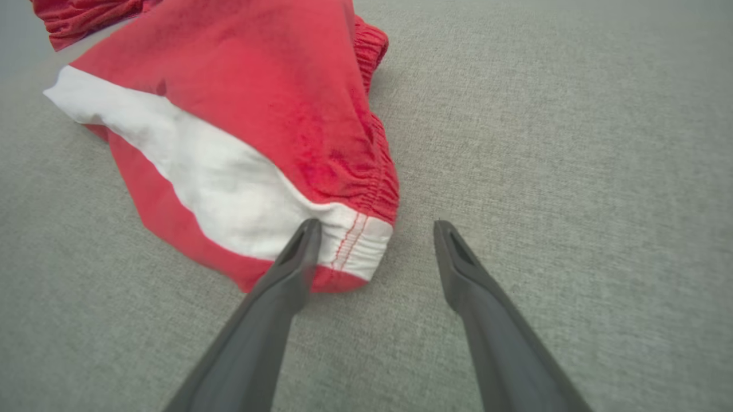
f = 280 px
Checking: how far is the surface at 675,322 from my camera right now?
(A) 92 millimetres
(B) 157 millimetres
(A) 92 millimetres
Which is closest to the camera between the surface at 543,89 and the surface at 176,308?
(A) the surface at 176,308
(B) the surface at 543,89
(A) the surface at 176,308
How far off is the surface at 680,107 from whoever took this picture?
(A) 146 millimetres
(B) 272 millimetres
(A) 146 millimetres
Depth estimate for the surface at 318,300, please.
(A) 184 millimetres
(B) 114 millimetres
(B) 114 millimetres
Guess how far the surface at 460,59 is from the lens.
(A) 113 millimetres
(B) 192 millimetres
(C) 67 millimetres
(B) 192 millimetres
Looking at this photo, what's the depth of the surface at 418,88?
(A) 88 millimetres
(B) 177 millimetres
(B) 177 millimetres
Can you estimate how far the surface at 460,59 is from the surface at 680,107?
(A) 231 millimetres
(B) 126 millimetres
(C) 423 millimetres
(B) 126 millimetres
